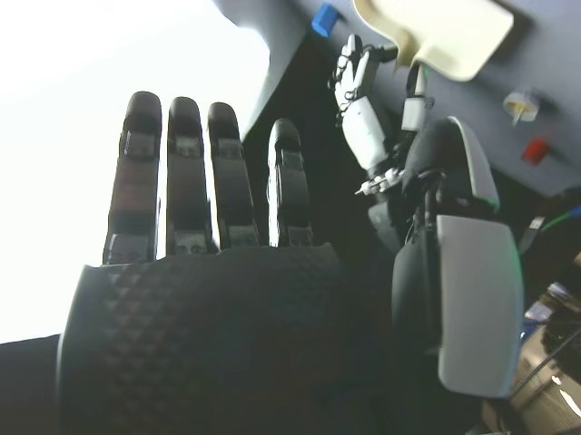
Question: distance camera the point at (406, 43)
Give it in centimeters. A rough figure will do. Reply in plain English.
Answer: The distance between the lens and the point at (406, 43) is 40 cm.

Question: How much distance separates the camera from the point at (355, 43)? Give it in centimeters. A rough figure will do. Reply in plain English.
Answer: Looking through the camera, the point at (355, 43) is about 40 cm away.

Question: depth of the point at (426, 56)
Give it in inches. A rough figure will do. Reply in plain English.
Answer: Seen from the camera, the point at (426, 56) lies at a depth of 16 in.

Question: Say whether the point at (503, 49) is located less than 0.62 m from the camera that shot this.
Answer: Yes.

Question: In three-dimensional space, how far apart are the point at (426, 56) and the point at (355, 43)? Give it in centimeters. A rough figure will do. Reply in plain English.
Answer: The real-world distance between the point at (426, 56) and the point at (355, 43) is approximately 10 cm.

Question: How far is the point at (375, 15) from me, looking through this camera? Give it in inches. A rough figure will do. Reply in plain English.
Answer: Measured from the camera, the point at (375, 15) is 16 in away.

